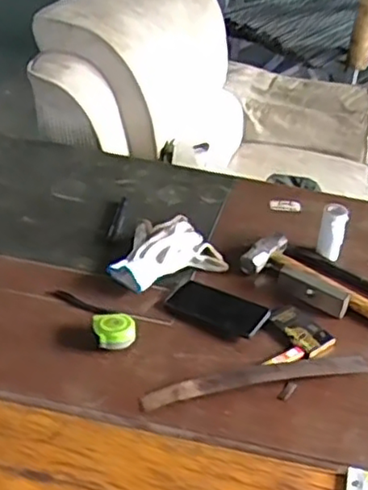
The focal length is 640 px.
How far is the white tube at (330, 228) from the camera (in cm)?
115.0
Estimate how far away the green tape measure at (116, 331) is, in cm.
93.0
